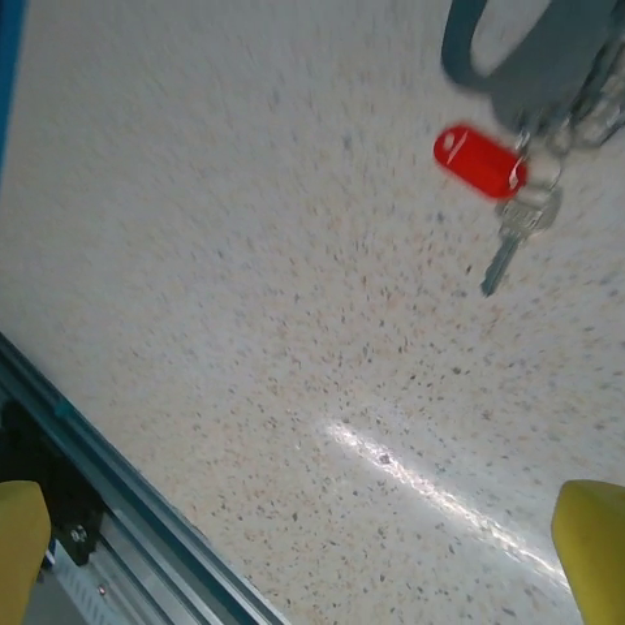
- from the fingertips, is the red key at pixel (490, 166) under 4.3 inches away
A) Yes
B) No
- B
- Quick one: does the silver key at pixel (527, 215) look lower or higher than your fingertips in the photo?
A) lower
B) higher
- B
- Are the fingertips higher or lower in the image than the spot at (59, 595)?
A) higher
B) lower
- A
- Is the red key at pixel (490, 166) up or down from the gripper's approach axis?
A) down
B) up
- B
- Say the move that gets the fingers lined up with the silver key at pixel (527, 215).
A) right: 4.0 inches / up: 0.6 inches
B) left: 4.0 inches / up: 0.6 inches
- A
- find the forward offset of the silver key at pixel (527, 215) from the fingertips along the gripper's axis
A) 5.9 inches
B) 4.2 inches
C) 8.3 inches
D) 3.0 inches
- A
